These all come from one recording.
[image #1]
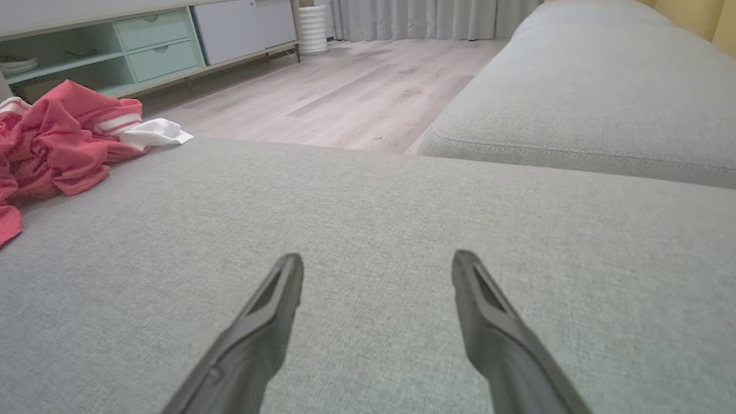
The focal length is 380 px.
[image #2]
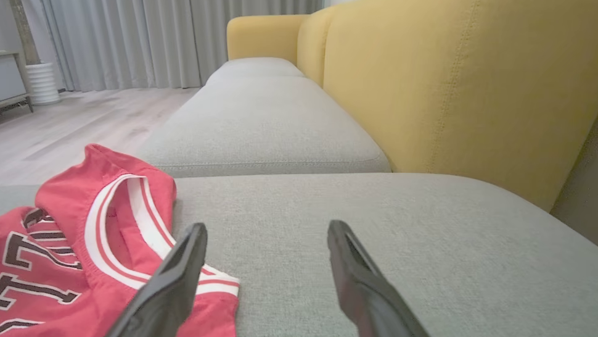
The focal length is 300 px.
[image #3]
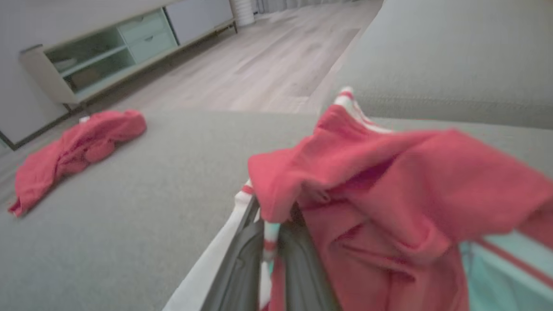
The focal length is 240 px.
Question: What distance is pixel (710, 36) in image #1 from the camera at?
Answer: 116.1 centimetres

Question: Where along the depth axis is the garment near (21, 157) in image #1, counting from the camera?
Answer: 36.4 centimetres

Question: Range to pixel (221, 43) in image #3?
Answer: 266.8 centimetres

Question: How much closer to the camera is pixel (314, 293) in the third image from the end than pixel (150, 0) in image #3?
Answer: 205.0 centimetres

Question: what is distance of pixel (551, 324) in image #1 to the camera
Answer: 17.7 centimetres

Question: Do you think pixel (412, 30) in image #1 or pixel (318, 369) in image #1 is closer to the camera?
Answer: Pixel (318, 369) in image #1

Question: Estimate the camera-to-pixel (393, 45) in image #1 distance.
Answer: 344.1 centimetres

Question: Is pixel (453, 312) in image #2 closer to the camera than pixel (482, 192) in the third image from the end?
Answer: Yes

